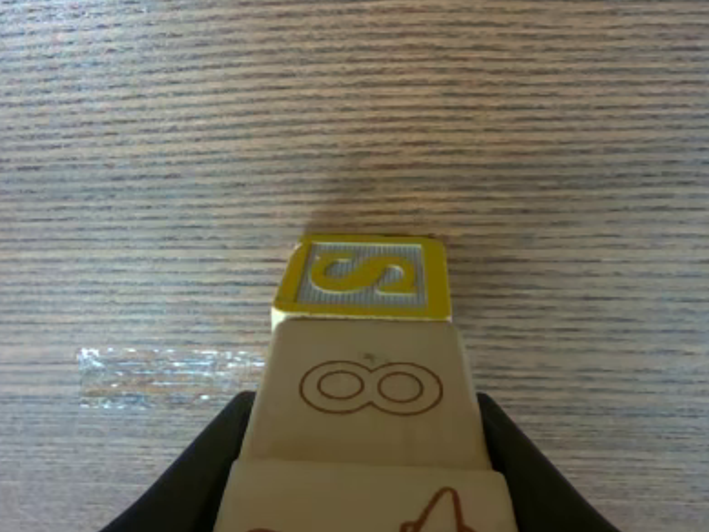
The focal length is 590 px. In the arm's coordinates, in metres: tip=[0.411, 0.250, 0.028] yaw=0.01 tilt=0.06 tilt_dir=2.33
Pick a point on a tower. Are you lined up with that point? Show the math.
Tower: pixel (369, 398)
Going straight down, the gripper lands at: (371, 297)
Gap right in the picture ≈ 0.001 m
Gap up in the picture ≈ 0.014 m (measured parallel to the ground, though from here the point appears below the landing spot)
Picture right, in the arm's axes = (cos(yaw), sin(yaw)) = (cos(0.01), sin(0.01)) = (1.000, 0.010)
Picture up, in the arm's axes = (-sin(yaw), cos(yaw)) = (-0.010, 1.000)
Move = gap right * picture right + gap up * picture up = 0.001 * (1.000, 0.010) + 0.014 * (-0.010, 1.000) = (0.001, 0.014) m
New position = tip + move = (0.411, 0.250) + (0.001, 0.014) = (0.412, 0.264) m
Length of the move = sqrt(0.001^2 + 0.014^2) = 0.014 m
Lined up (within 0.02 m)? 0.014 < 0.02, so yes
